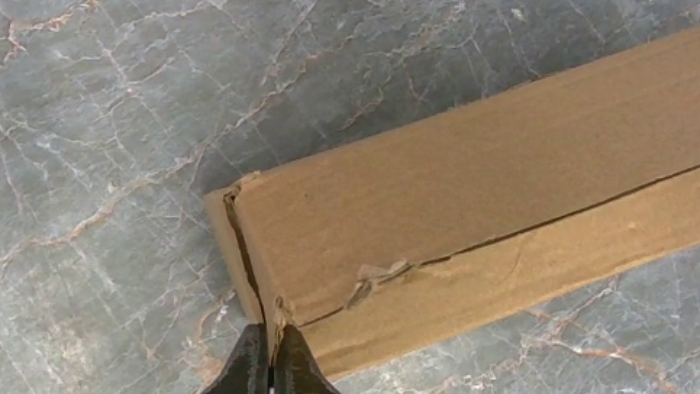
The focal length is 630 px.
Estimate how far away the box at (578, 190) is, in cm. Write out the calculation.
Actual size ≈ 5.2 cm
Opposite edges: (542, 80), (607, 276)
Apparent size = sqrt((607 - 542)^2 + (276 - 80)^2) = 206 px
Distance = focal length * actual size / apparent size = 630 * 5.2 / 206 = 15.9 cm
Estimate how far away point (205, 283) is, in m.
0.23
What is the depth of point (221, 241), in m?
0.17
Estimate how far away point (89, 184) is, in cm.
22.5
